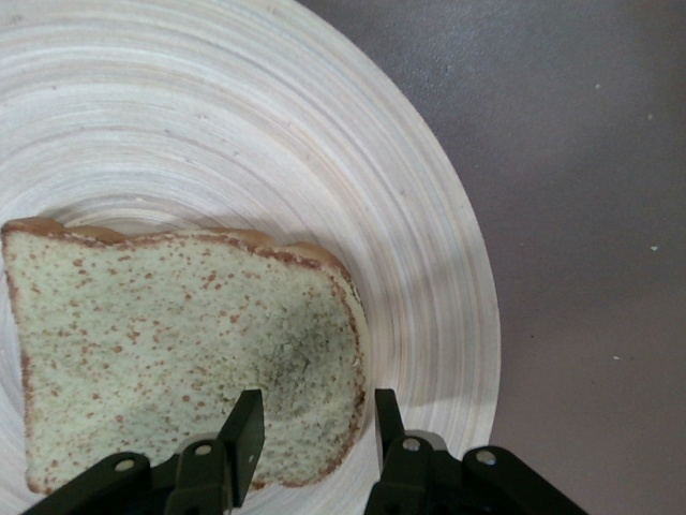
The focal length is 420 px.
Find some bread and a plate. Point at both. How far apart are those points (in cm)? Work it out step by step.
Bread: pixel (161, 343), depth ≈ 16.8 cm
Plate: pixel (322, 140), depth ≈ 15.1 cm
Offset across the image ≈ 10.2 cm
Depth offset = 16.8 - 15.1 = 1.7 cm
Distance = √(offset across the image² + depth offset²) = √(10.2² + 1.7²) = 10.3 cm
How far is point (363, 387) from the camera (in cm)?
16.1
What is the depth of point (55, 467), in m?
0.177
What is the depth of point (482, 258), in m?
0.148
